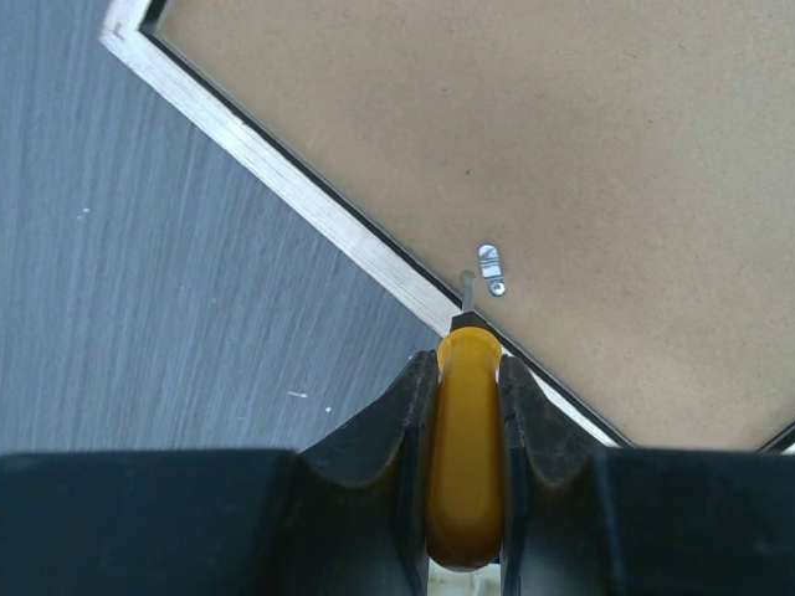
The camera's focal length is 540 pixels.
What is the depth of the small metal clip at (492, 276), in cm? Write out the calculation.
True size ≈ 2.3 cm
Opposite edges: (485, 243), (497, 297)
Size in pixels = √((497 - 485)² + (297 - 243)²) = 55 px
Depth = focal length × true size / size in pixels = 540 × 2.3 / 55 = 22.6 cm
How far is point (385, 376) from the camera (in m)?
0.258
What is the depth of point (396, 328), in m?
0.249
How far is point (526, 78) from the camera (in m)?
0.198
